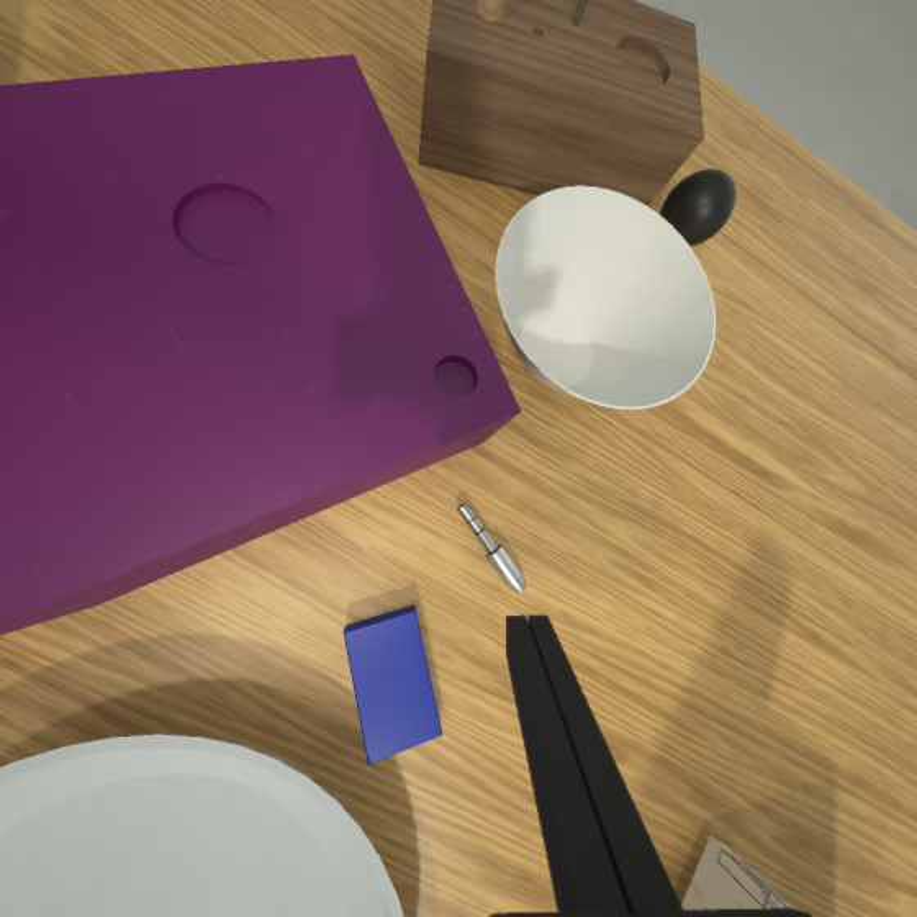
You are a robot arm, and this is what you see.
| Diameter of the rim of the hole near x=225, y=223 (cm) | 3.4 centimeters |
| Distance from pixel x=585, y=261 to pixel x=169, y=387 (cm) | 20.5 centimeters |
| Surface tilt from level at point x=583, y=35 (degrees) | 0 degrees |
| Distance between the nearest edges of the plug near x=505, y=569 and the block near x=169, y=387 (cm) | 2.6 centimeters |
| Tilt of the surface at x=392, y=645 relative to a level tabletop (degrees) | 0 degrees |
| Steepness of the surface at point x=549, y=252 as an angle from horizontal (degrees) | 60 degrees |
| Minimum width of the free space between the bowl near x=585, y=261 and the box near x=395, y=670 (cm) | 12.3 centimeters |
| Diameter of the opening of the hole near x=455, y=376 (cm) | 1.8 centimeters |
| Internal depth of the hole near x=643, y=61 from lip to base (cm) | 0.5 centimeters |
